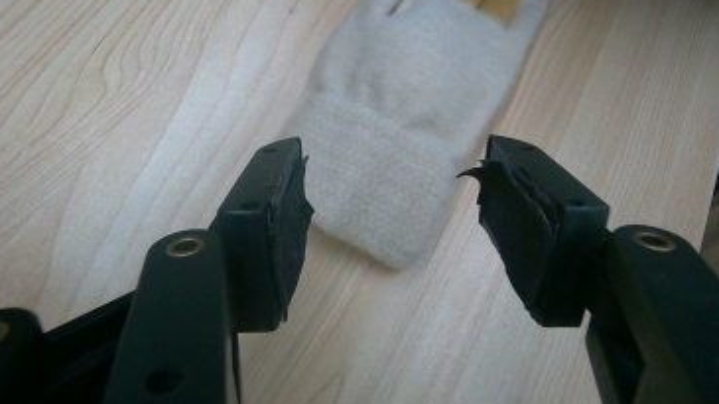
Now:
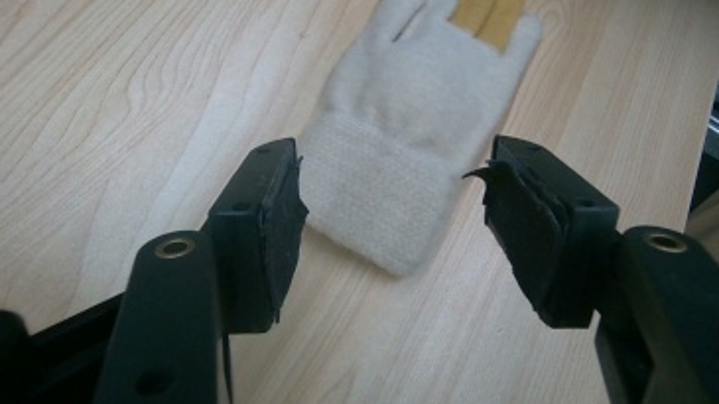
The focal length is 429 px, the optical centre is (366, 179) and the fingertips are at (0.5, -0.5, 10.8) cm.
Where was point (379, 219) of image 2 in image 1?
[375, 207]
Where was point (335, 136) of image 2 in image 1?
[326, 119]
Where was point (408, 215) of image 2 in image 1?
[407, 203]
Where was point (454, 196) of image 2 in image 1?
[456, 180]
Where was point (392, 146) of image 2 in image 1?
[388, 128]
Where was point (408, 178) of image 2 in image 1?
[406, 162]
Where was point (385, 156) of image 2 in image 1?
[380, 139]
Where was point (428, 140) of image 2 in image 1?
[427, 121]
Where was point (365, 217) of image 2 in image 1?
[359, 206]
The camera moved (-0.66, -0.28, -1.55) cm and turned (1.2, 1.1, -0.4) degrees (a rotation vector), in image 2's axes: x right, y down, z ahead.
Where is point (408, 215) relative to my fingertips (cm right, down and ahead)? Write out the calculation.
Match in image 1: (407, 203)
Lens distortion: small
With the camera's turn undone = (407, 203) rotated by (-1.2, -1.1, 0.4) degrees = (399, 212)
Disparity in x = 399 - 408 = -9 px, too small to triangulate
Depth by eye ~ 18.8 cm
Right of the camera = (x - centre x) * depth / focal length = (408 - 366) * 18.8 / 429 = 1.8 cm
Down from the camera = (y - centre y) * depth / focal length = (215 - 179) * 18.8 / 429 = 1.6 cm
Offset = (right, down, depth) - fingertips = (1.8, 1.6, 18.8) - (0.5, -0.5, 10.8) = (1.3, 2.1, 8.0) cm
Between the fingers? no
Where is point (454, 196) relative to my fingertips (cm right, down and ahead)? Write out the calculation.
Match in image 1: (456, 180)
Lens distortion: small
With the camera's turn undone = (456, 180) rotated by (-1.2, -1.1, 0.4) degrees = (447, 190)
Disparity in x = 447 - 454 = -7 px, too small to triangulate
Depth by eye ~ 20.0 cm
Right of the camera = (x - centre x) * depth / focal length = (454 - 366) * 20.0 / 429 = 4.1 cm
Down from the camera = (y - centre y) * depth / focal length = (196 - 179) * 20.0 / 429 = 0.8 cm
Offset = (right, down, depth) - fingertips = (4.1, 0.8, 20.0) - (0.5, -0.5, 10.8) = (3.6, 1.3, 9.2) cm
Between the fingers? no
